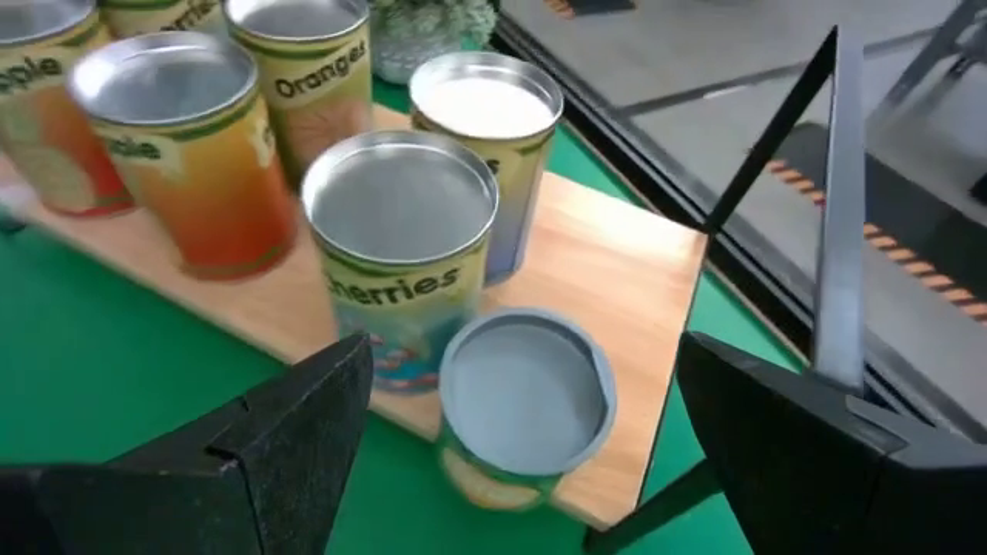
After going 2 inches forward, am I still short of the green-labelled can near 526,386?
Yes

Along the approach axis only, how far from the fingertips to the small can near 485,97? Don't use digits.
Five inches

I need to point straight at the small can near 485,97. How much left/right, how much up/down? Don't use digits.
One inch left, two inches up

